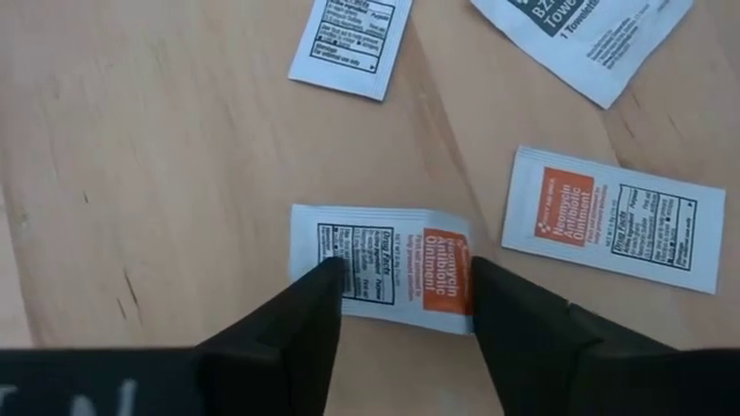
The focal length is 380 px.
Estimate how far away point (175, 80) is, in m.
0.12
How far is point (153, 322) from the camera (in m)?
0.11
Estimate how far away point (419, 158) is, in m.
0.12
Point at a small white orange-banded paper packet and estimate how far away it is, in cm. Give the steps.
Position in the image: (393, 268)
Edge pixels: (379, 319), (384, 208)
Size in pixels = sqrt((384 - 379)^2 + (319 - 208)^2) = 111 px
Real size ≈ 3.2 cm
Depth = focal length * real size / size in pixels = 380 * 3.2 / 111 = 11.0 cm
